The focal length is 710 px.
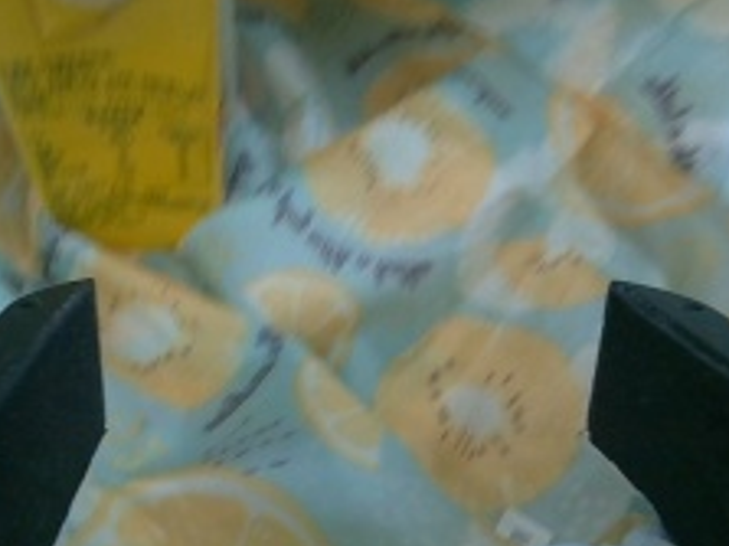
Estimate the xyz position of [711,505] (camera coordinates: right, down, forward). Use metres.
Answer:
(0.037, 0.025, 0.081)

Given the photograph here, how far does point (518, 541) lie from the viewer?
16.0 cm

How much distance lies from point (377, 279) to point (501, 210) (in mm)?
37

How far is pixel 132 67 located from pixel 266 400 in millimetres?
76

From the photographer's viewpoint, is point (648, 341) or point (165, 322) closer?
point (648, 341)

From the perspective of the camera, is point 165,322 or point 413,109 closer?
point 165,322

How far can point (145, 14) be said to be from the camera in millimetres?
114

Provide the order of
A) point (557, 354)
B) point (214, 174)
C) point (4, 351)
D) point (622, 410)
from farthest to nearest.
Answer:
point (557, 354) > point (214, 174) > point (622, 410) > point (4, 351)

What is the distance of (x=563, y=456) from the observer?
167mm

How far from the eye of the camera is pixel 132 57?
12.2 cm

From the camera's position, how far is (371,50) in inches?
7.89

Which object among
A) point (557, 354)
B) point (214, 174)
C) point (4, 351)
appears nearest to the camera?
point (4, 351)

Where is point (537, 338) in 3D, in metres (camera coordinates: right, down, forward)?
(0.040, 0.016, 0.174)

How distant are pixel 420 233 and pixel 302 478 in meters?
0.06

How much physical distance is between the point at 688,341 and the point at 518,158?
0.10 m

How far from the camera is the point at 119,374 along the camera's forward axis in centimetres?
15.7

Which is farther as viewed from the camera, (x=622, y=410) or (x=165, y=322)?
(x=165, y=322)

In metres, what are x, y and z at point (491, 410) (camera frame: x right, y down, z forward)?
(0.029, 0.032, 0.167)

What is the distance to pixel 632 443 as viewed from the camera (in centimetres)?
9.4

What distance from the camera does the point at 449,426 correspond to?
0.17m

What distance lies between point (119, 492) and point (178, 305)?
0.141 ft

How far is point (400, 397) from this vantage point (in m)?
0.17

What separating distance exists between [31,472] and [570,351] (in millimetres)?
132
